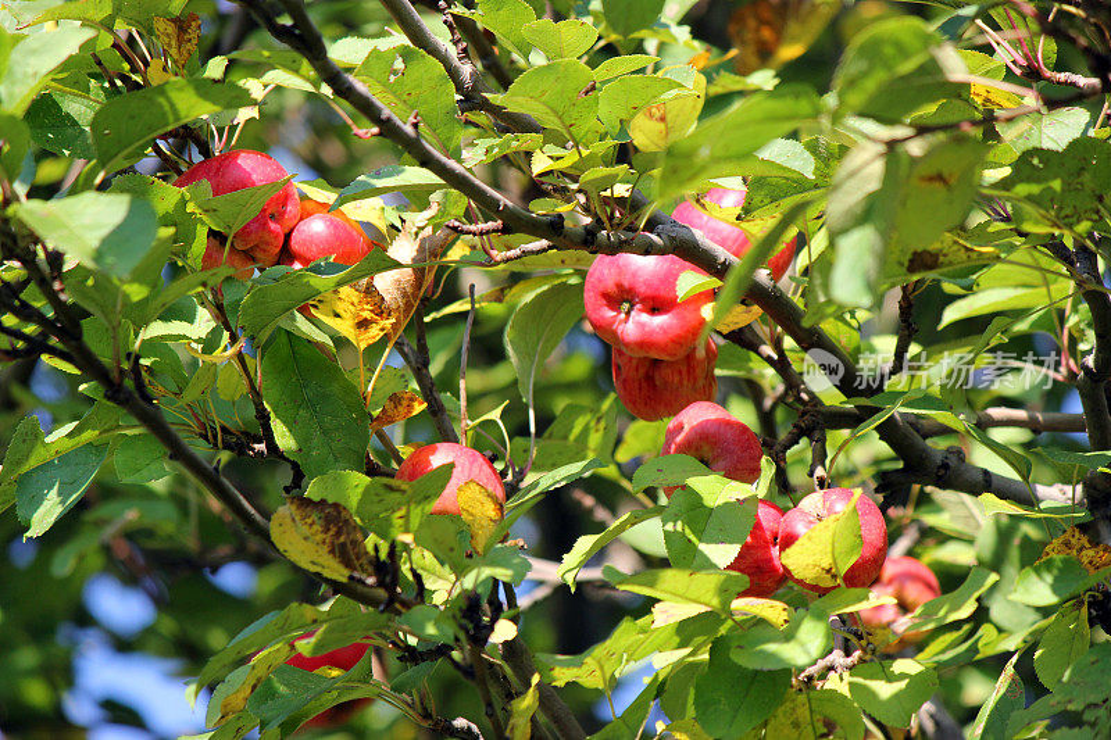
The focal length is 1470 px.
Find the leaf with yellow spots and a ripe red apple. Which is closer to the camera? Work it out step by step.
Leaf with yellow spots: pixel (320, 537), depth ≈ 70.2 cm
Ripe red apple: pixel (643, 304), depth ≈ 88.1 cm
Comparison: 70.2 < 88.1
Answer: leaf with yellow spots
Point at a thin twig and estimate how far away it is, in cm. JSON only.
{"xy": [464, 364], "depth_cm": 88.8}
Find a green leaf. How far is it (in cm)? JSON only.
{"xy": [157, 114], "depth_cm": 68.8}
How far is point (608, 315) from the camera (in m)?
0.885
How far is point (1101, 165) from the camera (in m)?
0.703
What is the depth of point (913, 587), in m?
1.079
